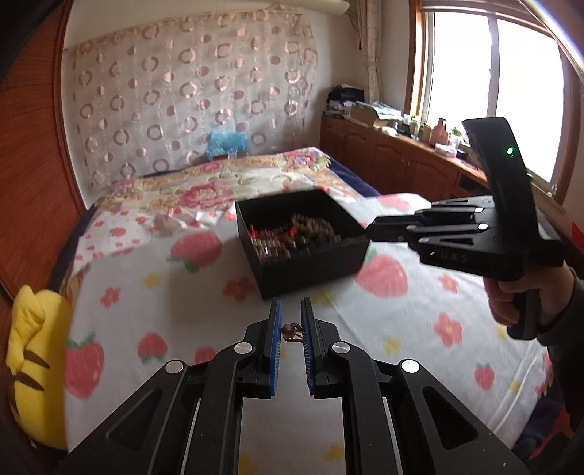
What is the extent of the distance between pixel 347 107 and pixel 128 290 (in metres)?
2.215

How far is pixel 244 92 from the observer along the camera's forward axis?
1618mm

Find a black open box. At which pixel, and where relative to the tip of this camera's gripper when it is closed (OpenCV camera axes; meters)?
[314, 256], offset (0.022, -0.027, 0.087)

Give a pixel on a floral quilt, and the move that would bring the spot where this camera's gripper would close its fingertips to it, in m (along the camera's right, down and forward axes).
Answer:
(226,183), offset (-0.342, -0.378, 0.987)

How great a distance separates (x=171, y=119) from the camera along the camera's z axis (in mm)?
1481

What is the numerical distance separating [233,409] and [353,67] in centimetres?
269.0

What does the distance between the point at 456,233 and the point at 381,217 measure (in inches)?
3.43

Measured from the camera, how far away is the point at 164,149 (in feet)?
5.286

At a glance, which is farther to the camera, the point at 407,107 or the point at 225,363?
the point at 407,107

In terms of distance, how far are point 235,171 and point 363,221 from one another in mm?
1046

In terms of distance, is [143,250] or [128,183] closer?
[143,250]

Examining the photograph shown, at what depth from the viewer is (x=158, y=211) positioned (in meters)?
0.886

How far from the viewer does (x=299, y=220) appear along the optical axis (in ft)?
1.083

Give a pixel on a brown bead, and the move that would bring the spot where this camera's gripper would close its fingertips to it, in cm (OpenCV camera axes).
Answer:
[291, 331], offset (0.0, 1.2, -1.0)

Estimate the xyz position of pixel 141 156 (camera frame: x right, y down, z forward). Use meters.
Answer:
(-1.330, -0.813, 1.540)

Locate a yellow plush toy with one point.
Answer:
[33, 358]

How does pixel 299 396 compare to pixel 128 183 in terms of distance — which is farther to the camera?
pixel 128 183

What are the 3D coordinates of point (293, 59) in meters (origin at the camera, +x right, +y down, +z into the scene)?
(0.015, -1.742, 1.533)

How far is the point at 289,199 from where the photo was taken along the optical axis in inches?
12.34

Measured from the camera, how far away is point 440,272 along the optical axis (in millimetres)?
276

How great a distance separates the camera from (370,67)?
150.1 cm
